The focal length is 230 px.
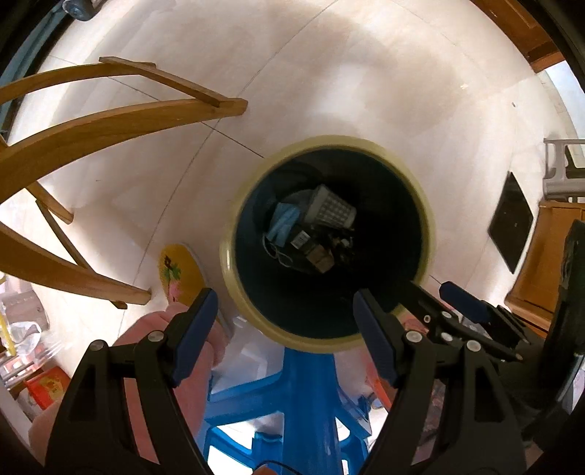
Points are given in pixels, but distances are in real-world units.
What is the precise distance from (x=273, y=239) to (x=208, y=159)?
0.921ft

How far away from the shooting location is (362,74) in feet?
1.681

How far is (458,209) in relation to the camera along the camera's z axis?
553 millimetres

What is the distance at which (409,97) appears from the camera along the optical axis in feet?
1.700

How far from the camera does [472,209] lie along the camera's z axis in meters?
0.554

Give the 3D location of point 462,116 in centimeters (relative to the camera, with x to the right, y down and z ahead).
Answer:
(60.1, -39.2, 52.1)

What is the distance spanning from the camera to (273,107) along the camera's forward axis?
524 millimetres

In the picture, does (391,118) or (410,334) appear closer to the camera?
(410,334)

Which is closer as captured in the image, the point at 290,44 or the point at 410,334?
the point at 410,334

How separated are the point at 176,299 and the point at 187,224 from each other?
8.26 inches

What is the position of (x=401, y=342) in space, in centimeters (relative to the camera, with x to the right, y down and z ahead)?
(4.5, 4.4, 7.2)

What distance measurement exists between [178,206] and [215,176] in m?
0.132

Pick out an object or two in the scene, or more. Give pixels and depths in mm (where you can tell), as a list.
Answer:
- checked white packet [331,210]: 475 mm
- yellow slipper [177,274]: 474 mm
- blue plastic stool [304,398]
- dark flat panel [510,223]
- blue face mask [283,225]: 488 mm

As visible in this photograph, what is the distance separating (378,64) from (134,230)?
0.899 meters

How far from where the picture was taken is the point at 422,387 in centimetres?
4.8

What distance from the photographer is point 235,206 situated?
0.822 ft

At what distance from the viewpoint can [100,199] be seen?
55.9cm

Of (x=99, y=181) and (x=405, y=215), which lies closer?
(x=405, y=215)
